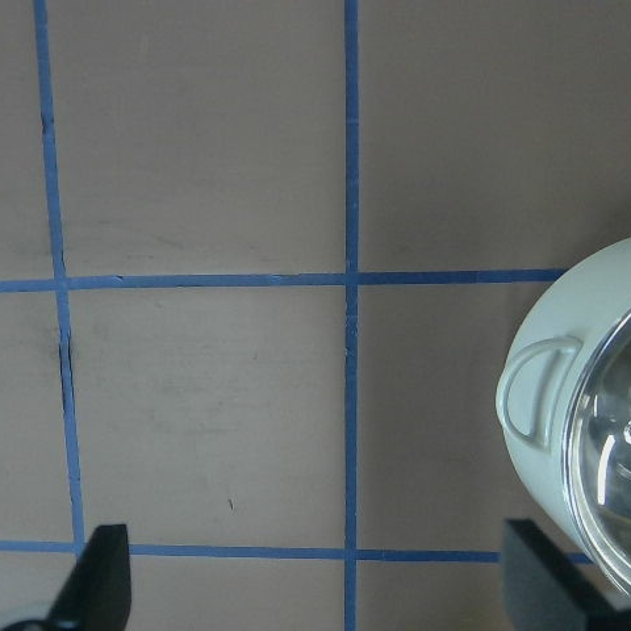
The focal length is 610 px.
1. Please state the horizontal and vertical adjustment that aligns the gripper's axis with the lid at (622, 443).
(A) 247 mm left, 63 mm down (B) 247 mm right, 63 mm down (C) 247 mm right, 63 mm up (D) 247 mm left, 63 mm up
B
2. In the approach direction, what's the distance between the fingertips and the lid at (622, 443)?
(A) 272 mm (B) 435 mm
A
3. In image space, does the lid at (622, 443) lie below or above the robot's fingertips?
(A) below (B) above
B
